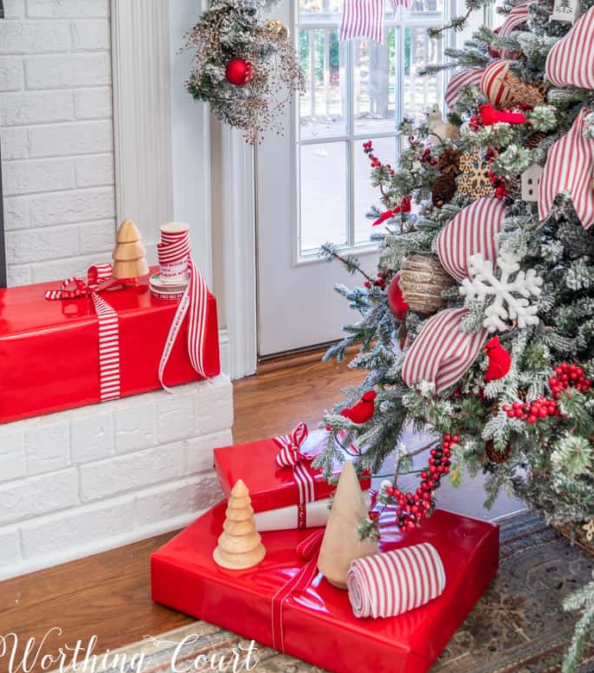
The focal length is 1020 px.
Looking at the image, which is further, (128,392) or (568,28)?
(128,392)

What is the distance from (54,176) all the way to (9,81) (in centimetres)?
26

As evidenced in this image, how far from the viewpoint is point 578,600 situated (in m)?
1.53

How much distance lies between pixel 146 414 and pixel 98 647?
1.70 feet

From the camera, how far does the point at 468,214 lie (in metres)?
1.86

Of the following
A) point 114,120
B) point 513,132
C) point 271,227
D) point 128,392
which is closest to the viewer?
point 513,132

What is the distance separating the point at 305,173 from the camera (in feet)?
10.5

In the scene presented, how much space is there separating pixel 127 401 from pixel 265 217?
110 centimetres

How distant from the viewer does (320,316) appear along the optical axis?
336cm

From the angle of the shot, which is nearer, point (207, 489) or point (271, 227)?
point (207, 489)

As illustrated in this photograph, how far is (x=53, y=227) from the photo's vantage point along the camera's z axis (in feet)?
8.69

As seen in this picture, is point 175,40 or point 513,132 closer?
point 513,132

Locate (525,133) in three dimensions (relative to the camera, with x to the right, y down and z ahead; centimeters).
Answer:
(40, -36, 179)

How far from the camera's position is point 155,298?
2.23 m

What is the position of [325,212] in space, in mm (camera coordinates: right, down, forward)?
(91, -399, 3295)

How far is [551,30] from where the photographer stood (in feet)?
6.04

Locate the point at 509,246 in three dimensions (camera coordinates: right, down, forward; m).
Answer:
(0.37, -0.16, 1.76)

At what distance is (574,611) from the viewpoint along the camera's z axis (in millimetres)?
1967

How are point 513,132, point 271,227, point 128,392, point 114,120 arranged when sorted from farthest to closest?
point 271,227 → point 114,120 → point 128,392 → point 513,132

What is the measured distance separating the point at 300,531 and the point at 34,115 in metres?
1.25

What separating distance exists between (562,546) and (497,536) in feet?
0.75

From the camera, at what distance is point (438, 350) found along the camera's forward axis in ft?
6.00

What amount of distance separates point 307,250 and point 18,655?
1748mm
